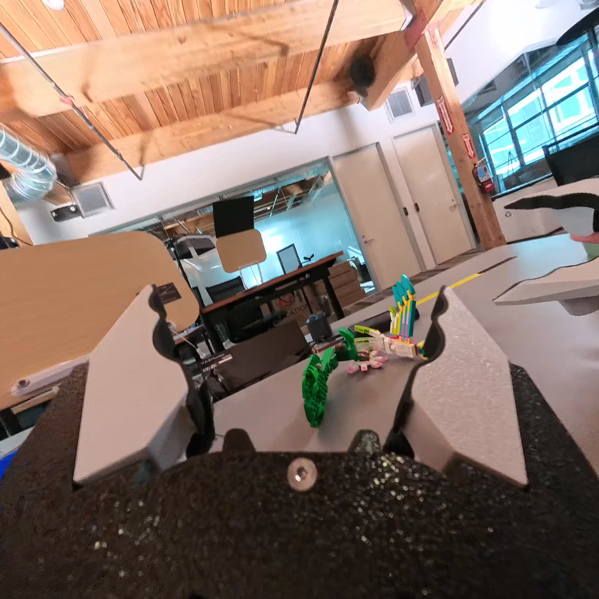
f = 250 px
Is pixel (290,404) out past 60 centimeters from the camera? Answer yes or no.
No.
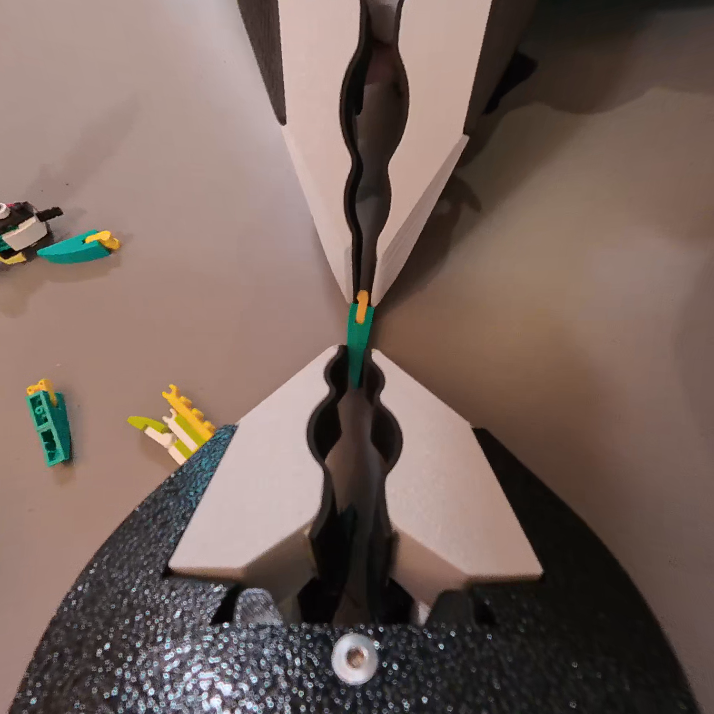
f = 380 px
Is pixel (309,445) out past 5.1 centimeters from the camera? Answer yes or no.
Yes.
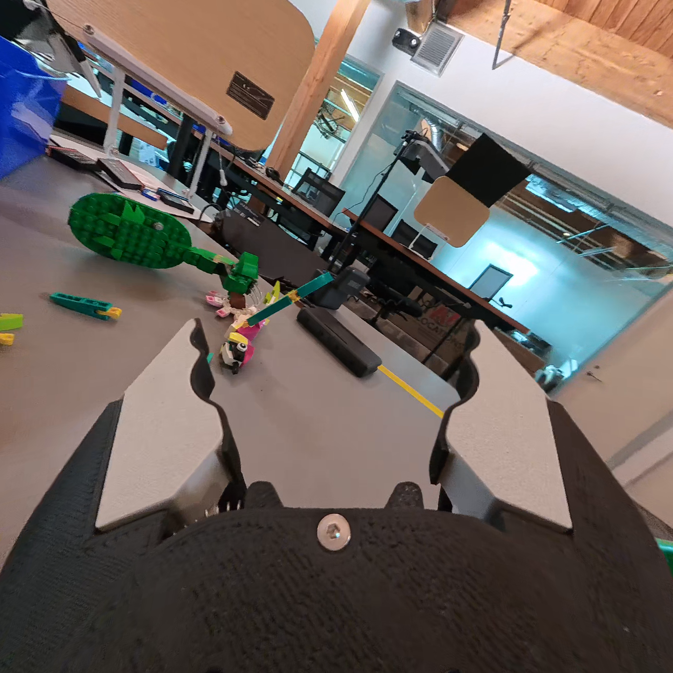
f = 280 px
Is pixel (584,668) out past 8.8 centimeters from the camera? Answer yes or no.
No.
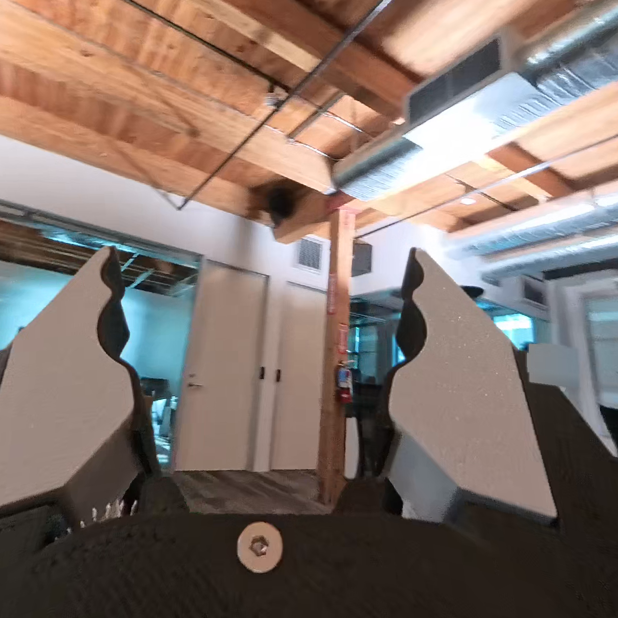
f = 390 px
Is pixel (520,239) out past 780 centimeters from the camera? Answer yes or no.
No.
